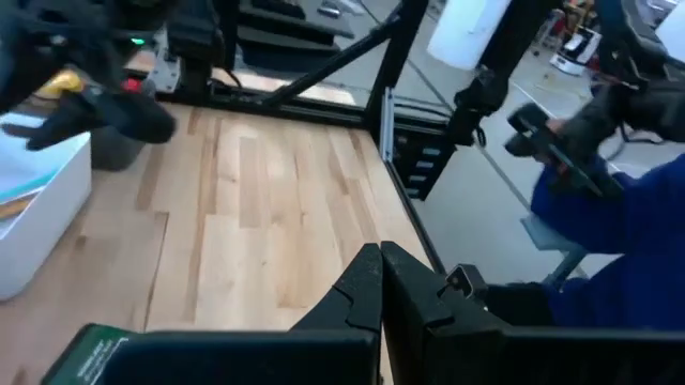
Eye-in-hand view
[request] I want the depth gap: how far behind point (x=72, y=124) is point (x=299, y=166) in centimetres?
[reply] 30.1
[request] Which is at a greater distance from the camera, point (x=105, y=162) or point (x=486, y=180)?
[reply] point (x=486, y=180)
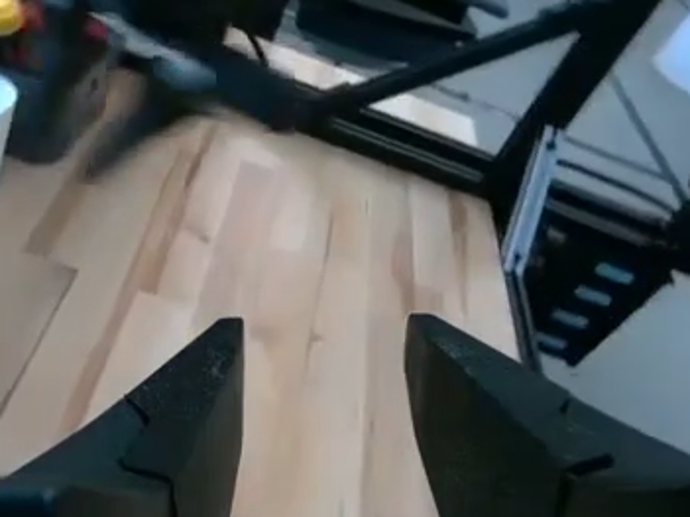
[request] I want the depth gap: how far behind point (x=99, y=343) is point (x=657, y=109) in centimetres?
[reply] 316.1
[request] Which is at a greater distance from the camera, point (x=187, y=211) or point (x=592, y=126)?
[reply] point (x=592, y=126)
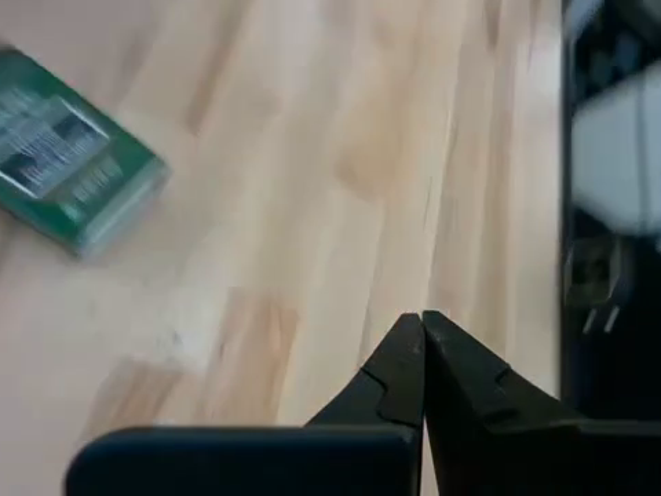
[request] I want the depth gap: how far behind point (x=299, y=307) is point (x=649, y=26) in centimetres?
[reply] 31.5
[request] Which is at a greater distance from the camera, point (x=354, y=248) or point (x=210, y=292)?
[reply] point (x=354, y=248)
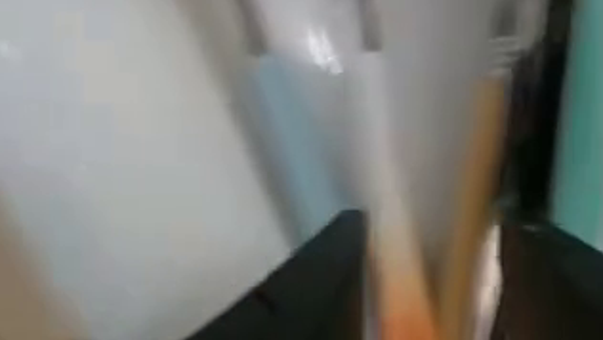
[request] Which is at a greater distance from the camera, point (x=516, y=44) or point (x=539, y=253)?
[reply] point (x=516, y=44)
